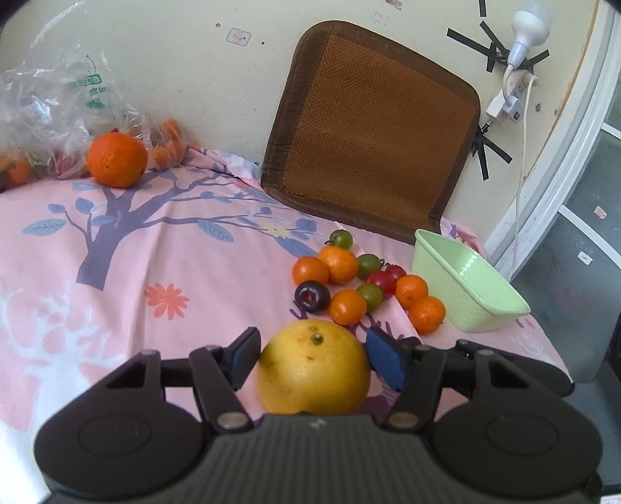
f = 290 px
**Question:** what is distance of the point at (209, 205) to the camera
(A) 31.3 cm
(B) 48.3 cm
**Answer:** A

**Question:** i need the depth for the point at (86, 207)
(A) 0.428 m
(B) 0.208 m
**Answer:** B

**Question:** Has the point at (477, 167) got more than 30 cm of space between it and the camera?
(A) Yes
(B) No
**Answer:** A

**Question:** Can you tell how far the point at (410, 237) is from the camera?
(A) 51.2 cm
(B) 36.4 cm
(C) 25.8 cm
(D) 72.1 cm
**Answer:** A

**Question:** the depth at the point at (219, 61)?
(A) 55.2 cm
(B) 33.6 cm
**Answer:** B

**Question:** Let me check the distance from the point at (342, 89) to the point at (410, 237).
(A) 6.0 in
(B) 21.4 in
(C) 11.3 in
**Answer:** C

